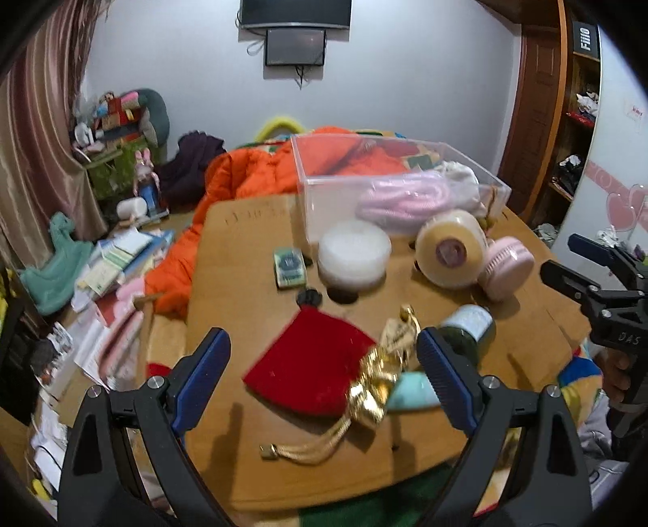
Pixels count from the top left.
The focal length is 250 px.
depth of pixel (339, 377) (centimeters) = 13
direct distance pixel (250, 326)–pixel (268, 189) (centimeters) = 26
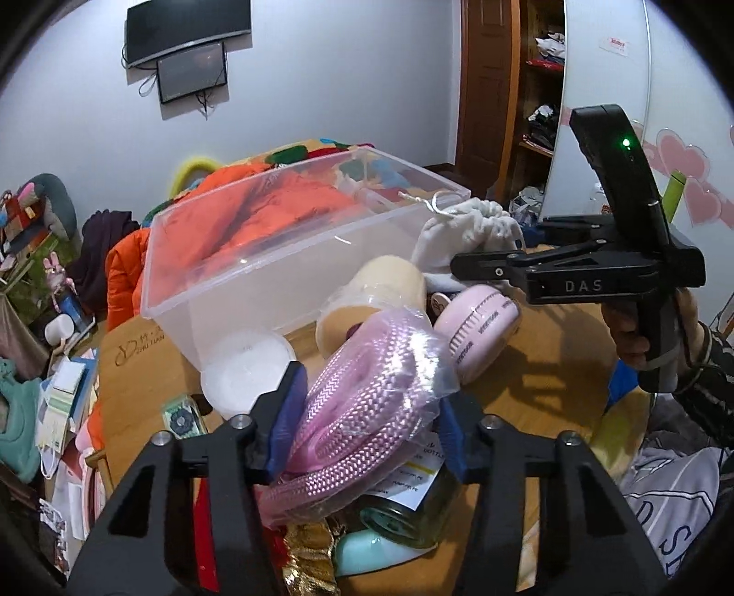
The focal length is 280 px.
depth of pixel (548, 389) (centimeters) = 17
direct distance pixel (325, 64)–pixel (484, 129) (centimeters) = 136
